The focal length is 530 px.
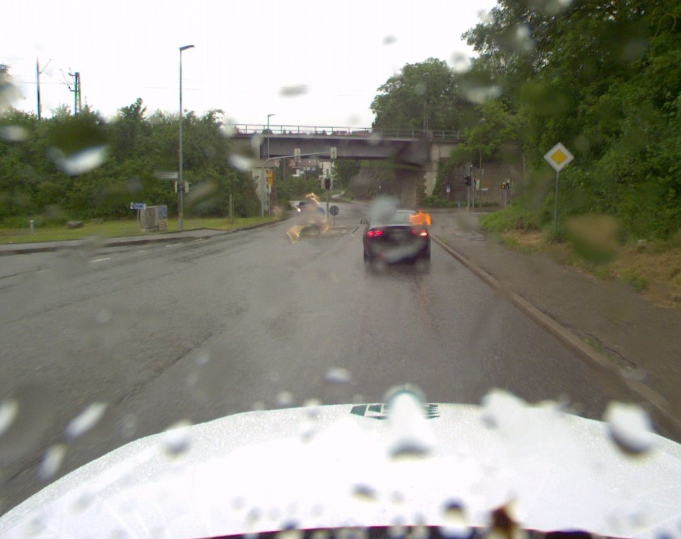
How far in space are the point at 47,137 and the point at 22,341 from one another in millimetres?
44483

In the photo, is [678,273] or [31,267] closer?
[678,273]

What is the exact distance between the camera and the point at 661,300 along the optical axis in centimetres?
780

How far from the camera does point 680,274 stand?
26.5 ft

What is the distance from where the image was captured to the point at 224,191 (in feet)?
155

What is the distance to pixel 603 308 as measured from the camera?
7095 millimetres

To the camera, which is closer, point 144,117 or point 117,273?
point 117,273

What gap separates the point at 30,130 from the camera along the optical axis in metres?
47.1

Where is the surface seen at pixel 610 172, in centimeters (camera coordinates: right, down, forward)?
(620, -221, 1158)

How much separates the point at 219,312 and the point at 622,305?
5.77 metres

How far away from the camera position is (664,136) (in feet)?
32.9

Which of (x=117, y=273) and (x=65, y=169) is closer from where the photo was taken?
(x=117, y=273)

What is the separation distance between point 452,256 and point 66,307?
31.8ft

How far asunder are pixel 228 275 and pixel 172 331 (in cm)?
531

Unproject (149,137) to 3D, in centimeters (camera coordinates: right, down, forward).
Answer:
(-1762, -1231, 5059)

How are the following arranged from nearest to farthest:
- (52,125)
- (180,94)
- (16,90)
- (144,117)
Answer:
1. (180,94)
2. (52,125)
3. (144,117)
4. (16,90)

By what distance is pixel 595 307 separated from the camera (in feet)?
23.3

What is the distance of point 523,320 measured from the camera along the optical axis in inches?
267

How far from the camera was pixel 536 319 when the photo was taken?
6629 millimetres

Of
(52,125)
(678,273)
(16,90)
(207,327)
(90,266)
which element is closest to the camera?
(207,327)

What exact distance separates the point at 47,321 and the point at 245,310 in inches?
102

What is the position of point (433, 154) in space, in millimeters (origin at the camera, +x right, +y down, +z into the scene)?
(11288, -13768, 62428)

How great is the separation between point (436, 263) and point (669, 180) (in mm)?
5692
